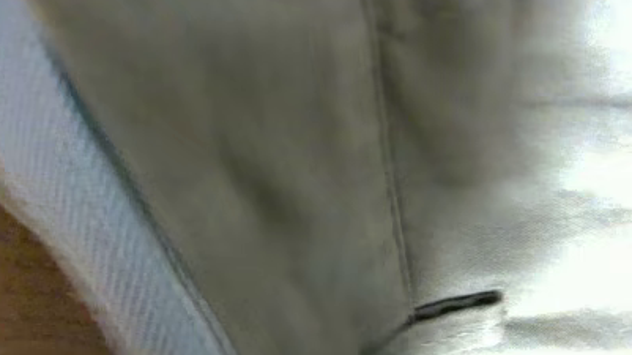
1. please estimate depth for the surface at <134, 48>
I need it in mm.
roughly 80 millimeters
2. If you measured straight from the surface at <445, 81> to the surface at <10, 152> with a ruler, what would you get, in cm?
roughly 7 centimeters
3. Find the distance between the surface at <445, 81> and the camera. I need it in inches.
roughly 4 inches
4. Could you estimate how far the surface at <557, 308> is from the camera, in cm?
roughly 12 centimeters
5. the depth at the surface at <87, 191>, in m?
roughly 0.08 meters
